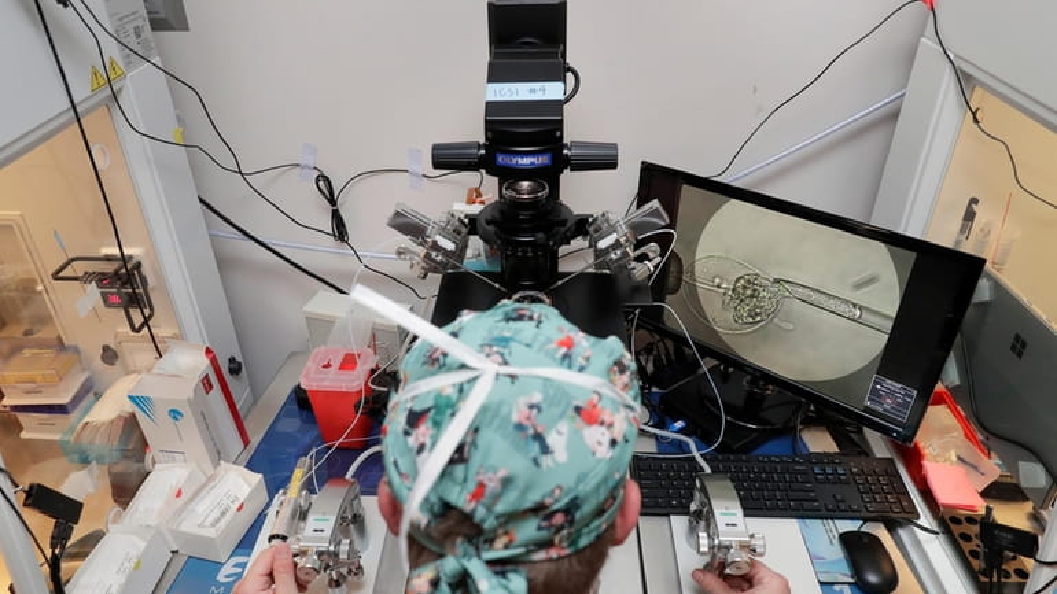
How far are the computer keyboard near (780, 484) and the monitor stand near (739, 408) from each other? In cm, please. 17.1 cm
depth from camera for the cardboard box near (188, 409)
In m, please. 1.255 m
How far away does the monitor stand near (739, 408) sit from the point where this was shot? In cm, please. 137.1 cm
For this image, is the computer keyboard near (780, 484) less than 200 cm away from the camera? yes
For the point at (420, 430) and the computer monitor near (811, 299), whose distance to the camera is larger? the computer monitor near (811, 299)
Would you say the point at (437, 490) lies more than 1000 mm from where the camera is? no
